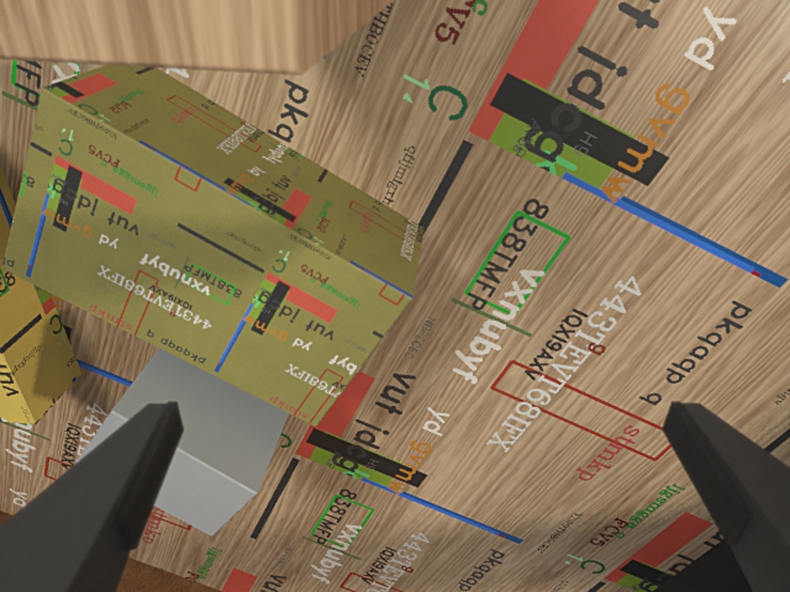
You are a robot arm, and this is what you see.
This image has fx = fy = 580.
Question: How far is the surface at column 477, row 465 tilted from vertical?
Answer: ~90°

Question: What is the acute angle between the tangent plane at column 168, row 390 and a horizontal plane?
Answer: ~90°

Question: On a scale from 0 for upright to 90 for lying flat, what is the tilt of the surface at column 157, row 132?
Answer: ~0°

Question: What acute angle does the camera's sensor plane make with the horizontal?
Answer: ~33°

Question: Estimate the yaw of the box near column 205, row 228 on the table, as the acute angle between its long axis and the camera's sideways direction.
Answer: ~31°

